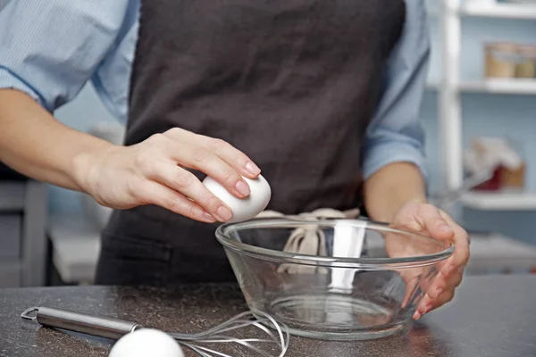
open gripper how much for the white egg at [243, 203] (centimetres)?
about 3.6 cm
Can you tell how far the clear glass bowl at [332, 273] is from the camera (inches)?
about 38.7 in
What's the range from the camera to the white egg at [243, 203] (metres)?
about 0.901 m
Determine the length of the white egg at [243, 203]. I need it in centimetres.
about 5.6 cm
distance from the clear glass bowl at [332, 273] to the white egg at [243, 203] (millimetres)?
about 128 mm
